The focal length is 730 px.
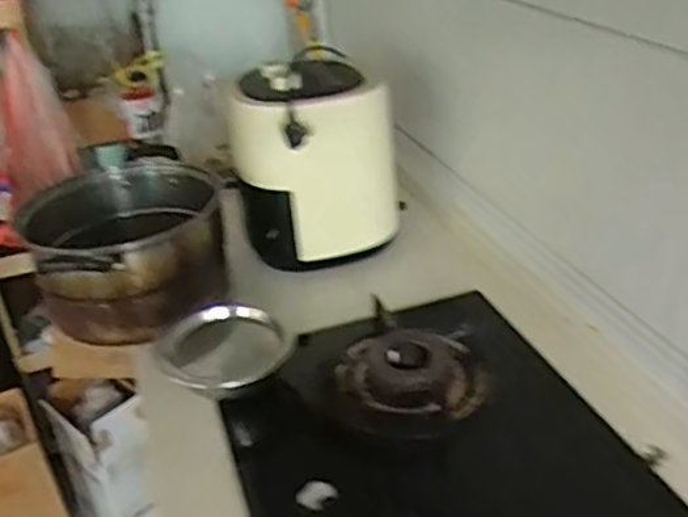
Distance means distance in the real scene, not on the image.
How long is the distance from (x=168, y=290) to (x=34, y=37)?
27.63 inches

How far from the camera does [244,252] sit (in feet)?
3.644

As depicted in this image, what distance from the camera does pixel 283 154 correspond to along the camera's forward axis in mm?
980

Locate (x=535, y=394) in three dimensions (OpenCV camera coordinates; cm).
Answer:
(21.7, 15.4, 83.4)

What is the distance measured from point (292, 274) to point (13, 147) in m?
0.597

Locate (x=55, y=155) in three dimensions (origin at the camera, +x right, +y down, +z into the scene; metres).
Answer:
(-0.548, -0.196, 1.396)

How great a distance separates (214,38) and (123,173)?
660mm

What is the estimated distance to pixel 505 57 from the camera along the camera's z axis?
1203mm

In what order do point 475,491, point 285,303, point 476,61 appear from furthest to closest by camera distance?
point 476,61
point 285,303
point 475,491

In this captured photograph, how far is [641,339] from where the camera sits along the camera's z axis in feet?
2.703

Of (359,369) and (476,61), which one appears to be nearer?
(359,369)

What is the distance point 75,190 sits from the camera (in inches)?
42.31

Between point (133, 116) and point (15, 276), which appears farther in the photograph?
point (15, 276)

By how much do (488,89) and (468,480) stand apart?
0.704m

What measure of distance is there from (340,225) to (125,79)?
60.1cm

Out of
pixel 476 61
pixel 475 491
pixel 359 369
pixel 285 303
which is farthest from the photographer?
pixel 476 61

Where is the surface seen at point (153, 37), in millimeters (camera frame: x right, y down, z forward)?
(-383, -445, 1480)

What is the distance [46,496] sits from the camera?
4.758 ft

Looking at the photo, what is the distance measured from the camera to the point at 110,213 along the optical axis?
1108 millimetres

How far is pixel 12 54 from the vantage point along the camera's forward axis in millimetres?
1382

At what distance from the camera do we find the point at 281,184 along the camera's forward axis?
3.367 feet

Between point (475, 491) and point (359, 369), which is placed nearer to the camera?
point (475, 491)

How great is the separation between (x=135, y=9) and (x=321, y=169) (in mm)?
673
